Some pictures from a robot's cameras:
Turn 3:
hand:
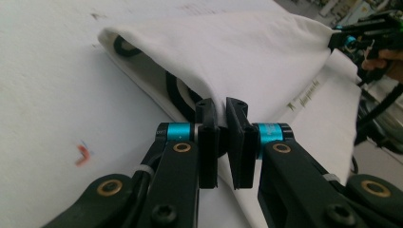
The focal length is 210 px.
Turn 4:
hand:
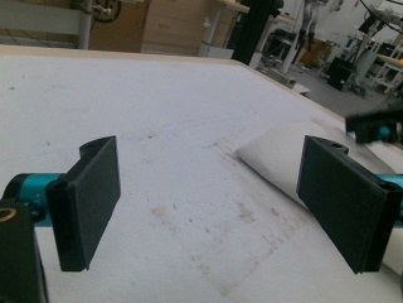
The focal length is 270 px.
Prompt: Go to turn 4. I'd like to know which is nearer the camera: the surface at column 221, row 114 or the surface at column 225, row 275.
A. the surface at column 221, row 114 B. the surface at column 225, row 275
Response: B

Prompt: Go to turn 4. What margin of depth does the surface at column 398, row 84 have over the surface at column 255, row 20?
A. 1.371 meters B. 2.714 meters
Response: B

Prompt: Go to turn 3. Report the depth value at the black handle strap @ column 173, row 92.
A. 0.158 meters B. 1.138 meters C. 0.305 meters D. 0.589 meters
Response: A

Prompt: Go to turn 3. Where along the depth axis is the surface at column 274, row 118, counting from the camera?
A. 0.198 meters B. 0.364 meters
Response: A

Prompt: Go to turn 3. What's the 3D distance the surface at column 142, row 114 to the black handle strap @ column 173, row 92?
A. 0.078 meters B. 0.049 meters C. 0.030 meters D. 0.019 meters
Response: C

